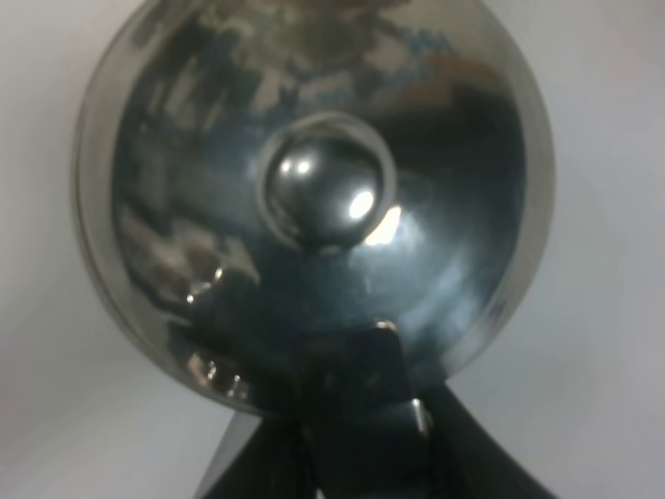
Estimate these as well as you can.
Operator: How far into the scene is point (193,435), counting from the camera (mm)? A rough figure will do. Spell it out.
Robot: Three hundred twenty-two millimetres.
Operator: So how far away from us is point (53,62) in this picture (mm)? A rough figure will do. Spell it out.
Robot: One hundred eighty-three millimetres.
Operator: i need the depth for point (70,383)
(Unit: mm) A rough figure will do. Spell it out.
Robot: Two hundred forty-four millimetres.
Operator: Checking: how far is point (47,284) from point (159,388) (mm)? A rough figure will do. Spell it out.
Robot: Eighty-seven millimetres.
